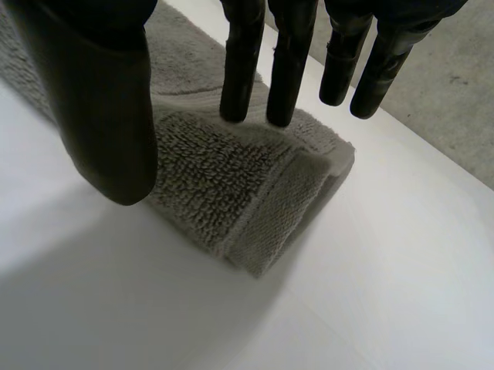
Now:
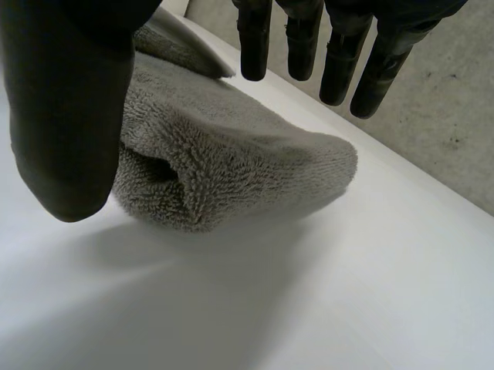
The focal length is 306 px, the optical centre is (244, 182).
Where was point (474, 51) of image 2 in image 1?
out of view
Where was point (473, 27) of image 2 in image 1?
out of view
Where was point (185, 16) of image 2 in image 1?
out of view
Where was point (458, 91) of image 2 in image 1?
out of view
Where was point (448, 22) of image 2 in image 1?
out of view
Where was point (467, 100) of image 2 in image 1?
out of view
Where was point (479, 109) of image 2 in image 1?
out of view
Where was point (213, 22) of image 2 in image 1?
out of view
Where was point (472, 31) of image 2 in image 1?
out of view
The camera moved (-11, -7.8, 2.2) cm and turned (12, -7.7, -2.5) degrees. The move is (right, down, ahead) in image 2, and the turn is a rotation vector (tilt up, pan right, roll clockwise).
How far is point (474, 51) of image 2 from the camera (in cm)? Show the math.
Match in image 1: out of view, so can't triangulate
Estimated depth ~ 52.3 cm
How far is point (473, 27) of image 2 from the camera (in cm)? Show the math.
Match in image 1: out of view, so can't triangulate
Estimated depth ~ 52.0 cm
